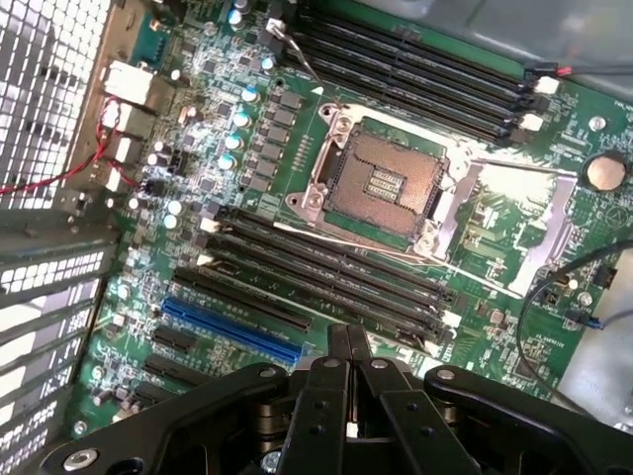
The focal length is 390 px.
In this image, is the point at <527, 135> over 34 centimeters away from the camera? nope
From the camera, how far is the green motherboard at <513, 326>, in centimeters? 23.2 centimeters
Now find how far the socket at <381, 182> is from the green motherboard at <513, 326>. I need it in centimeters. 11.7 centimeters
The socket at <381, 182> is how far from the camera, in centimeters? 22.9 centimeters
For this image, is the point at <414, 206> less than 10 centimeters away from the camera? nope
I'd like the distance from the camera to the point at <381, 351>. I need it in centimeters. 24.0 centimeters
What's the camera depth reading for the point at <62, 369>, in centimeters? 24.0 centimeters
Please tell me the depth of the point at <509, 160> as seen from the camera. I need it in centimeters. 22.2 centimeters
